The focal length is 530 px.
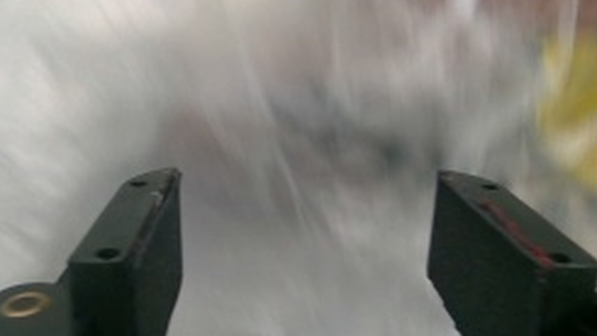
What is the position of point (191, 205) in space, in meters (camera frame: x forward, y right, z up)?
(0.174, -0.036, -0.013)

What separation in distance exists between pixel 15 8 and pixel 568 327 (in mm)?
183

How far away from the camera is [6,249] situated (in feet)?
0.561

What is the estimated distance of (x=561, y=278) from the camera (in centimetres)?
7.6

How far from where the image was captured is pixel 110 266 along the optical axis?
72 millimetres

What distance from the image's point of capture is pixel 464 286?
10.0 centimetres

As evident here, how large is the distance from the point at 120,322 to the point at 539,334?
0.197 feet

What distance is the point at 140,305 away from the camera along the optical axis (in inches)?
2.97

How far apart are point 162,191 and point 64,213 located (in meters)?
0.087

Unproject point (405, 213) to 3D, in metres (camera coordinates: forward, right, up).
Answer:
(0.180, 0.035, -0.015)

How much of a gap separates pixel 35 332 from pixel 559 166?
170mm

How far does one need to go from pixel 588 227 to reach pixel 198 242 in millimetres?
129

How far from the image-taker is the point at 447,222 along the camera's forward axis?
11.3 centimetres

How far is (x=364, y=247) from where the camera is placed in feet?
0.583

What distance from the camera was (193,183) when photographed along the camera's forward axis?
0.175 metres

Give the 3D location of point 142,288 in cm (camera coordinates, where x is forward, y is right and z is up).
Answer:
(7.7, -2.3, -1.8)

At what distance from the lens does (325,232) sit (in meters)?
0.177
